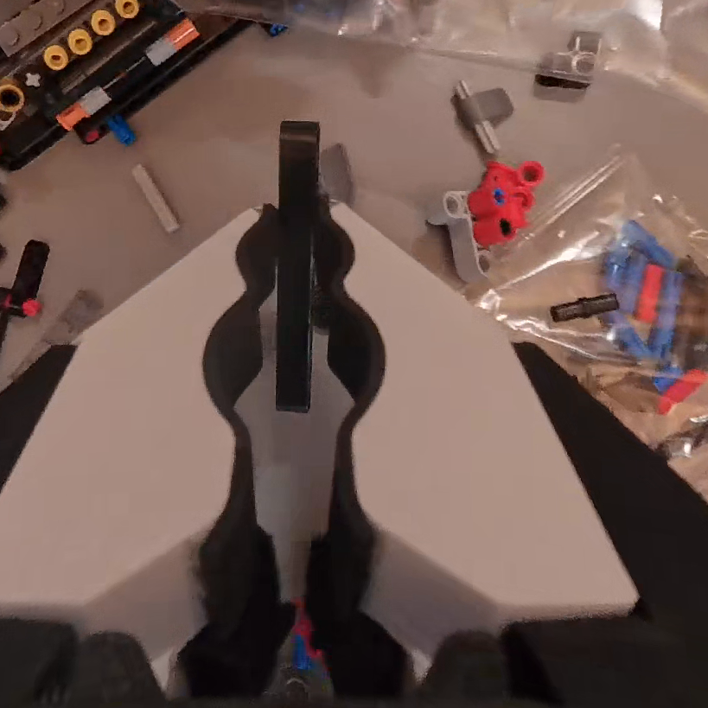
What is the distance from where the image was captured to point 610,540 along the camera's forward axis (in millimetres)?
74

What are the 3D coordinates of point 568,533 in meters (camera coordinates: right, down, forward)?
(0.021, 0.017, 0.075)

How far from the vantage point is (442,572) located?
0.230 feet

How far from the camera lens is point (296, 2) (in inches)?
7.51

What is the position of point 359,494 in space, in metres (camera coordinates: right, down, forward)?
(0.000, 0.014, 0.076)

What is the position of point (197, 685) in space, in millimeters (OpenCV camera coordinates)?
(-43, 87, 194)

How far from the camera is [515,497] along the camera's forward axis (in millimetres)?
77

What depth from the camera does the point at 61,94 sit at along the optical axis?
0.178 meters

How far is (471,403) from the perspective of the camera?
0.088m

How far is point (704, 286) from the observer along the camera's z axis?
0.194 metres

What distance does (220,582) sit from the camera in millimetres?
74

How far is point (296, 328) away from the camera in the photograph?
6.24 inches
